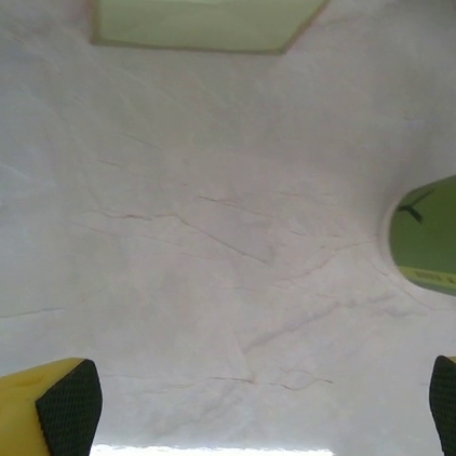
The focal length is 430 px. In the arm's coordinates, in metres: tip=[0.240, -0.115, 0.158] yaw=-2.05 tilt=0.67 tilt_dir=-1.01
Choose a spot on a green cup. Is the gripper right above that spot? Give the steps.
Green cup: at (452, 242)
Spot straight below the gripper: (164, 316)
Offset right in the image ≈ 0.126 m
Offset up in the image ≈ 0.036 m
Image right, in the arm's axes = (cos(yaw), sin(yaw)) = (cos(-2.05), sin(-2.05)) = (-0.461, -0.887)
Image up, in the arm's axes = (-sin(yaw), cos(yaw)) = (0.887, -0.461)
Move = offset right × image right + offset up × image up = 0.126 × (-0.461, -0.887) + 0.036 × (0.887, -0.461) = (-0.026, -0.128) m
New position = tip + move = (0.240, -0.115) + (-0.026, -0.128) = (0.214, -0.243) m
Length of the move = √((-0.026)² + (-0.128)²) = 0.131 m
Lined up (within 0.02 m)? 0.131 ≥ 0.02, so no
